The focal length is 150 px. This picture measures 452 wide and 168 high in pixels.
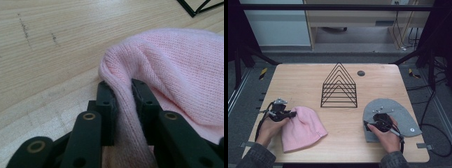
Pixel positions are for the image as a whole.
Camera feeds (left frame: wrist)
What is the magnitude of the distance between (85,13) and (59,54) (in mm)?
54

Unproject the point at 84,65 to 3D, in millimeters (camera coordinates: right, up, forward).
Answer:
(-23, 16, 129)

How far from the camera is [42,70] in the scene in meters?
0.121

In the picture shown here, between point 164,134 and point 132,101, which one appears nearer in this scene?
point 164,134

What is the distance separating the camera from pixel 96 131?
62 mm

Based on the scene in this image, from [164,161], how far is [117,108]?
3.5cm

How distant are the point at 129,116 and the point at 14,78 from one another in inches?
3.70

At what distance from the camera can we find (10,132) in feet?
0.330

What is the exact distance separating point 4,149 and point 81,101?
0.059 m

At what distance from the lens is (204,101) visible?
4.03 inches

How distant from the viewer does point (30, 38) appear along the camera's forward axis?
13.0 centimetres

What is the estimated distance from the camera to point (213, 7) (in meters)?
0.186

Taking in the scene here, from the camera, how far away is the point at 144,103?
8.0 centimetres

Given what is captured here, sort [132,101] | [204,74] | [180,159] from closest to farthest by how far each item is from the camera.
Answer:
[180,159]
[132,101]
[204,74]

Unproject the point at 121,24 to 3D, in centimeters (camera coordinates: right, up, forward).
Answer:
(0.9, 5.9, 15.3)

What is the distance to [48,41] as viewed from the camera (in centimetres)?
13.2

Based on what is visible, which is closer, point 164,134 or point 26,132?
point 164,134

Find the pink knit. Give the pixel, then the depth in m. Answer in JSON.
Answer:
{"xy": [125, 87], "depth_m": 0.093}
